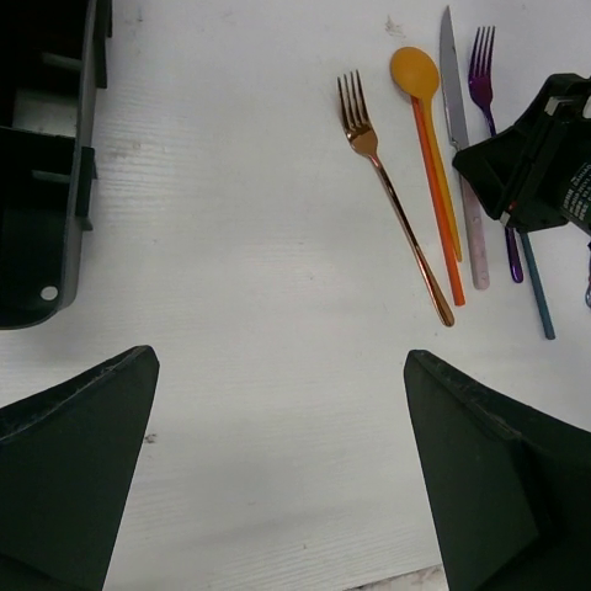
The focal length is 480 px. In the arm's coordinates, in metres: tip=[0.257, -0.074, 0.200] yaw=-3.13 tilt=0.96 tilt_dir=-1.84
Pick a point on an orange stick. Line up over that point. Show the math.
Orange stick: pixel (441, 214)
Going straight down, the gripper lands at: (187, 334)
Gap right in the picture ≈ 0.200 m
Gap up in the picture ≈ 0.096 m
Picture right, in the arm's axes = (cos(yaw), sin(yaw)) = (cos(-3.13), sin(-3.13)) = (-1.000, -0.012)
Picture up, in the arm's axes = (-sin(yaw), cos(yaw)) = (0.012, -1.000)
Move = gap right × picture right + gap up × picture up = 0.200 × (-1.000, -0.012) + 0.096 × (0.012, -1.000) = (-0.199, -0.098) m
New position = tip + move = (0.257, -0.074) + (-0.199, -0.098) = (0.058, -0.172) m
Distance to move = √((-0.199)² + (-0.098)²) = 0.222 m
Lined up before the move (within 0.02 m)? 0.222 ≥ 0.02, so no
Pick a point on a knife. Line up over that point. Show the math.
Knife: pixel (448, 64)
Going straight down, the gripper lands at: (187, 334)
Gap right in the picture ≈ 0.206 m
Gap up in the picture ≈ 0.220 m
Picture right, in the arm's axes = (cos(yaw), sin(yaw)) = (cos(-3.13), sin(-3.13)) = (-1.000, -0.012)
Picture up, in the arm's axes = (-sin(yaw), cos(yaw)) = (0.012, -1.000)
Move = gap right × picture right + gap up × picture up = 0.206 × (-1.000, -0.012) + 0.220 × (0.012, -1.000) = (-0.203, -0.222) m
New position = tip + move = (0.257, -0.074) + (-0.203, -0.222) = (0.054, -0.296) m
Distance to move = √((-0.203)² + (-0.222)²) = 0.301 m
Lined up before the move (within 0.02 m)? 0.301 ≥ 0.02, so no
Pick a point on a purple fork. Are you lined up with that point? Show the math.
Purple fork: pixel (479, 80)
Going straight down, the gripper lands at: (187, 334)
Gap right in the picture ≈ 0.236 m
Gap up in the picture ≈ 0.211 m
Picture right, in the arm's axes = (cos(yaw), sin(yaw)) = (cos(-3.13), sin(-3.13)) = (-1.000, -0.012)
Picture up, in the arm's axes = (-sin(yaw), cos(yaw)) = (0.012, -1.000)
Move = gap right × picture right + gap up × picture up = 0.236 × (-1.000, -0.012) + 0.211 × (0.012, -1.000) = (-0.233, -0.214) m
New position = tip + move = (0.257, -0.074) + (-0.233, -0.214) = (0.024, -0.288) m
Distance to move = √((-0.233)² + (-0.214)²) = 0.316 m
Lined up (within 0.02 m)? 0.316 ≥ 0.02, so no
